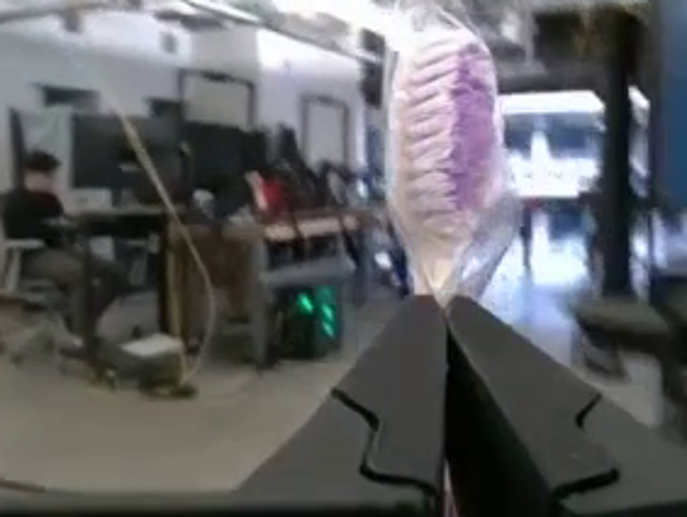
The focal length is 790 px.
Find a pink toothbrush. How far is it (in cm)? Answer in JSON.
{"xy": [442, 154], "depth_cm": 11.1}
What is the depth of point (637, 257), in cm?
105.6
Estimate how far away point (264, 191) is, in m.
5.00
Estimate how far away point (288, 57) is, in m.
5.78
